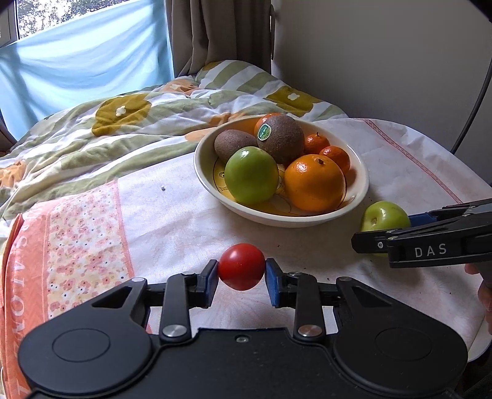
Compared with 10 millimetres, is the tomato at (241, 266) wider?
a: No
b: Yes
b
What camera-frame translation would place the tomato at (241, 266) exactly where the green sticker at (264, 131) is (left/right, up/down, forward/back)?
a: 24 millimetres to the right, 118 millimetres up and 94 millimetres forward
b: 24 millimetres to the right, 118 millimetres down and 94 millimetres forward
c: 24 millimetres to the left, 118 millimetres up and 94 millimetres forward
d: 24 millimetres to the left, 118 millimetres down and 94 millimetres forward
a
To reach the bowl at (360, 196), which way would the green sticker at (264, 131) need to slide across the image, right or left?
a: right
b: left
a
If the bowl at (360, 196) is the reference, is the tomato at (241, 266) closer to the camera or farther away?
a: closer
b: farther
a
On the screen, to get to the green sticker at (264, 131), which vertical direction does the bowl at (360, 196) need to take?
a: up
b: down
a
